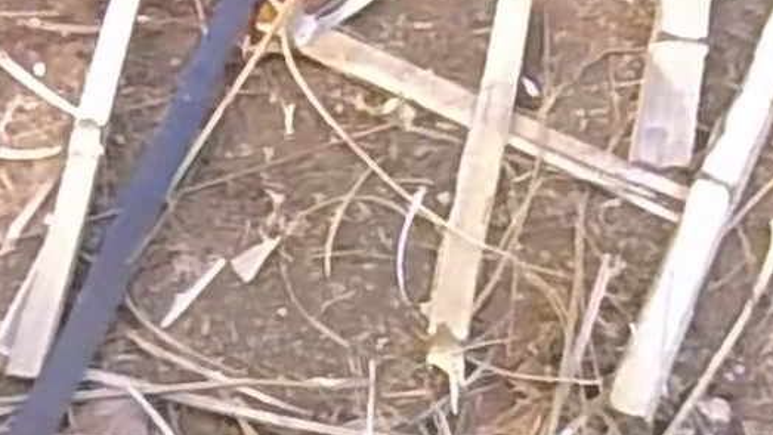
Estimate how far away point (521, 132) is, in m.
0.806
